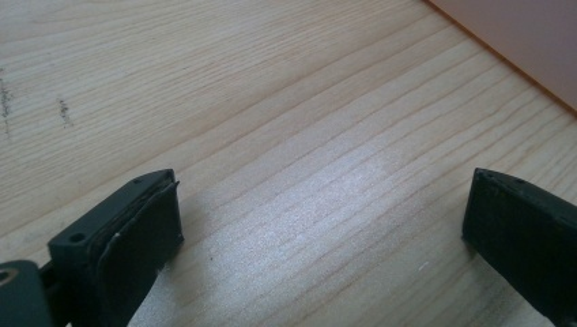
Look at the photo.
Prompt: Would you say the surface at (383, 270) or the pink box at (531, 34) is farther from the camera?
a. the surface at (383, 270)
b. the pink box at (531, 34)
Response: b

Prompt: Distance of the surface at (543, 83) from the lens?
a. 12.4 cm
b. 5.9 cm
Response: a

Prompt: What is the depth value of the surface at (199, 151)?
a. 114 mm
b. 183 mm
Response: a

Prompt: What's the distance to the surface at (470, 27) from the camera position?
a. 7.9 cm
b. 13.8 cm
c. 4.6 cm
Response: b

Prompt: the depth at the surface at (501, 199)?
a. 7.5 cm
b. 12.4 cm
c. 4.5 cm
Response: a

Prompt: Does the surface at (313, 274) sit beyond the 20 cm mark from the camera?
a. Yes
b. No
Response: b

